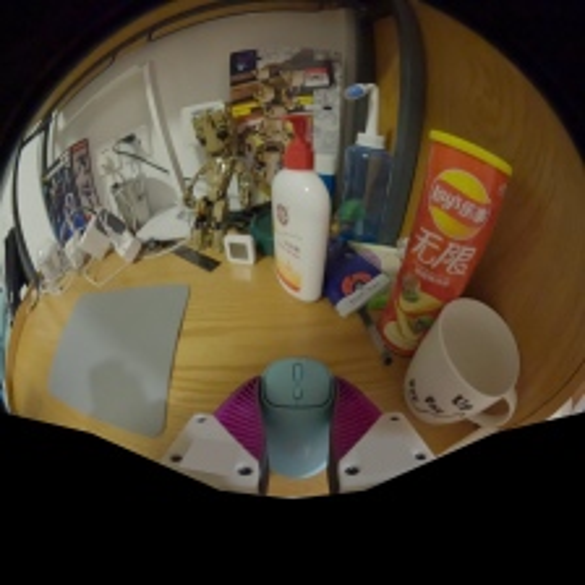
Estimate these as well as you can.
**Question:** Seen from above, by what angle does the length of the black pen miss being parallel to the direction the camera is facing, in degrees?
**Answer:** approx. 14°

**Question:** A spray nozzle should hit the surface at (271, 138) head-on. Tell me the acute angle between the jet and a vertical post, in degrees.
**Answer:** approx. 89°

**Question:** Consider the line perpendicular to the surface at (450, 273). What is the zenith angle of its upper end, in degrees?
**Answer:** approx. 90°

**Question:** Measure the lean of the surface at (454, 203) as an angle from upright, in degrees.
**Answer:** approx. 0°

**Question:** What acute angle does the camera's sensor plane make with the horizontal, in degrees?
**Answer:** approx. 45°

